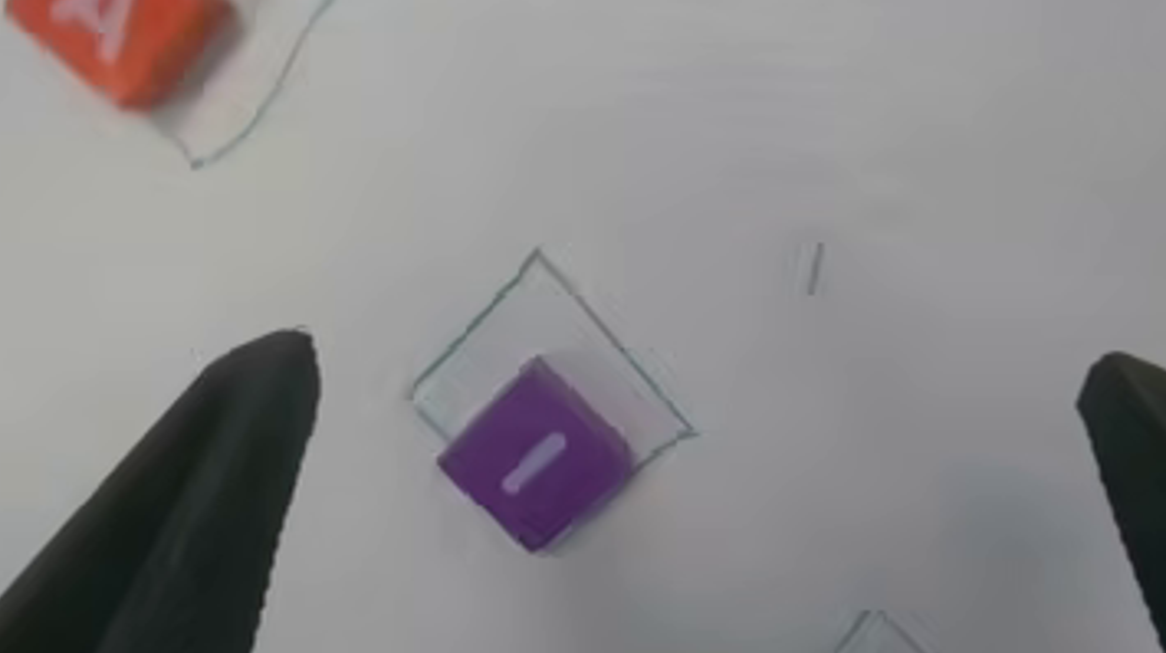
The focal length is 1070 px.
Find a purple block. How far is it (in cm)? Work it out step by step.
Location: (540, 461)
Edges: (486, 406), (590, 511)
Span in pixels = √((590 - 486)² + (511 - 406)²) = 148 px
True span ≈ 3.1 cm
Depth = focal length · true span / span in pixels = 1070 · 3.1 / 148 = 22.4 cm
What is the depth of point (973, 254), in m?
0.223
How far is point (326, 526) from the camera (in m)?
0.248
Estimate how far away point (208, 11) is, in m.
0.210
